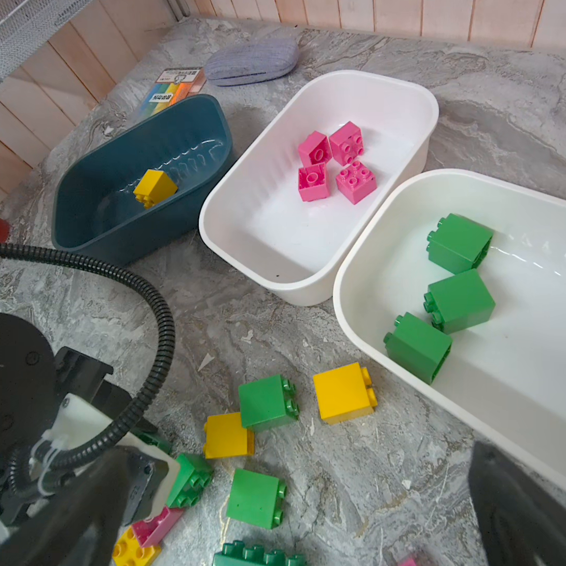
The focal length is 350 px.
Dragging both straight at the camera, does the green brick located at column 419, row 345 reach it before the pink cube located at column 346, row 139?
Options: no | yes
yes
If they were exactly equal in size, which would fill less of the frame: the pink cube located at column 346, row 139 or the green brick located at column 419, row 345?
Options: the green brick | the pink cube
the pink cube
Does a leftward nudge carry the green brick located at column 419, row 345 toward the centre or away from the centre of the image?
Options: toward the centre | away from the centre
toward the centre
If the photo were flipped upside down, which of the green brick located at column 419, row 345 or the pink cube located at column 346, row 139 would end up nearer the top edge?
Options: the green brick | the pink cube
the green brick
